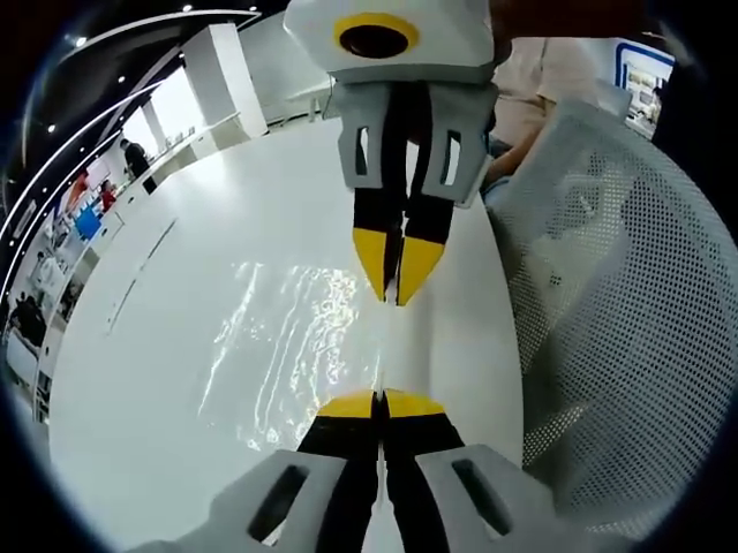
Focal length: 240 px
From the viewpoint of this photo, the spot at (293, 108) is 3703 mm away.
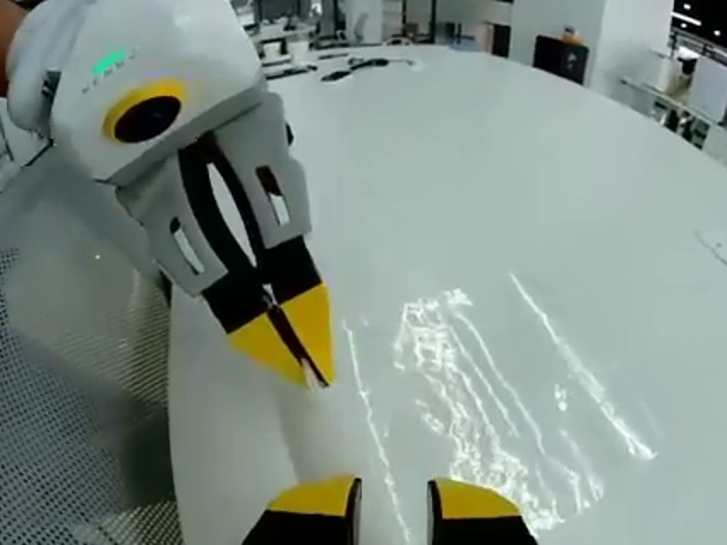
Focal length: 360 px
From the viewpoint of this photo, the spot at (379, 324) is 235 mm away.
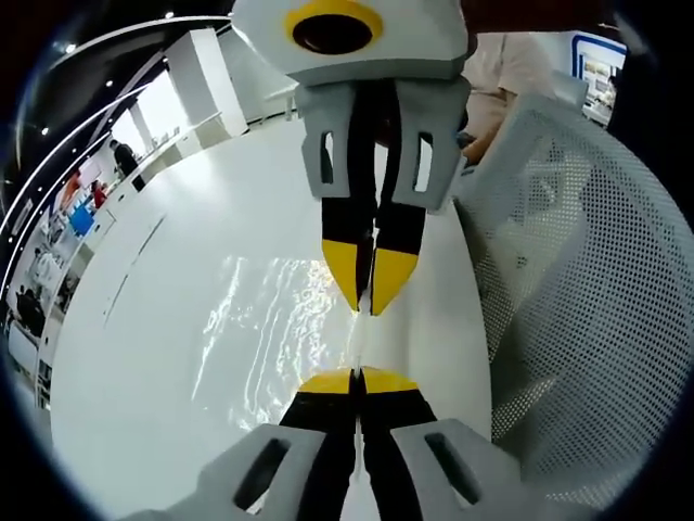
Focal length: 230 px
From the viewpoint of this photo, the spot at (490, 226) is 198 mm away.
